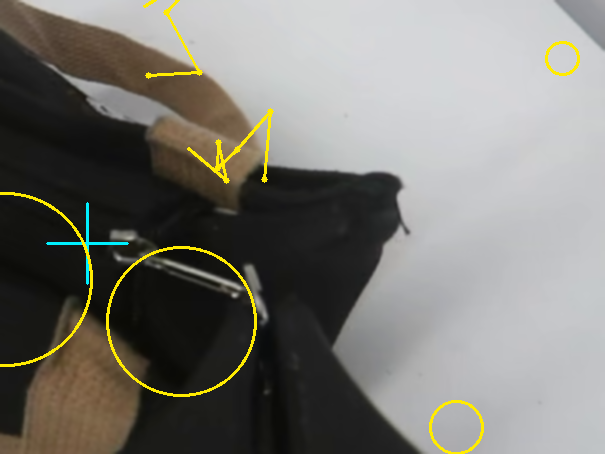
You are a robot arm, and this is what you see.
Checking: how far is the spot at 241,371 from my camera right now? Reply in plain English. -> The depth of the spot at 241,371 is 0.092 m.
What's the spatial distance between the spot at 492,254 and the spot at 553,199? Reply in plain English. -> The distance from the spot at 492,254 to the spot at 553,199 is 0.043 m.
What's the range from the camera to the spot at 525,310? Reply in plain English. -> The distance from the camera to the spot at 525,310 is 0.307 m.
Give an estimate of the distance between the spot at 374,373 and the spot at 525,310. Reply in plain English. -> The straight-line distance between the spot at 374,373 and the spot at 525,310 is 0.079 m.
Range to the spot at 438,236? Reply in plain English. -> The z-distance from the camera to the spot at 438,236 is 0.315 m.
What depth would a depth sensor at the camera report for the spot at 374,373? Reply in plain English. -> The depth of the spot at 374,373 is 0.299 m.
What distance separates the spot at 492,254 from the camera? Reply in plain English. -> The range from the camera to the spot at 492,254 is 0.314 m.
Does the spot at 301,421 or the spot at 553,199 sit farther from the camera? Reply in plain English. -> Comparing how far the spot at 301,421 and the spot at 553,199 are from the camera, the farther is the spot at 553,199.
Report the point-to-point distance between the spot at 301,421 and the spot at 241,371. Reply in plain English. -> The Euclidean distance from the spot at 301,421 to the spot at 241,371 measures 0.015 m.
